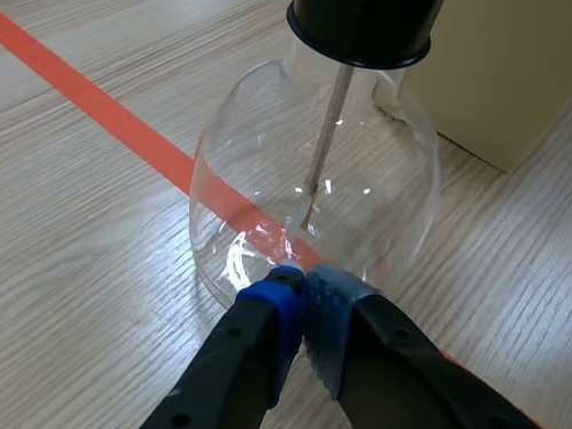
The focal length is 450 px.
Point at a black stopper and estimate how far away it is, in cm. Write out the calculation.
Location: (361, 19)
Endpoints: (289, 27), (432, 27)
Size in pixels = 432 - 289 = 143 px
Actual size ≈ 3.6 cm
Distance from the camera = focal length · actual size / size in pixels = 450 · 3.6 / 143 = 11.3 cm
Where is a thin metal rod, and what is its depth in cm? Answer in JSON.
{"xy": [323, 133], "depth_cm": 12.6}
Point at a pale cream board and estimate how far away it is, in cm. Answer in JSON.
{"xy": [515, 65], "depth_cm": 23.1}
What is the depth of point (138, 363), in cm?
18.1
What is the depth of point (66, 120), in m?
0.253
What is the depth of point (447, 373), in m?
0.078
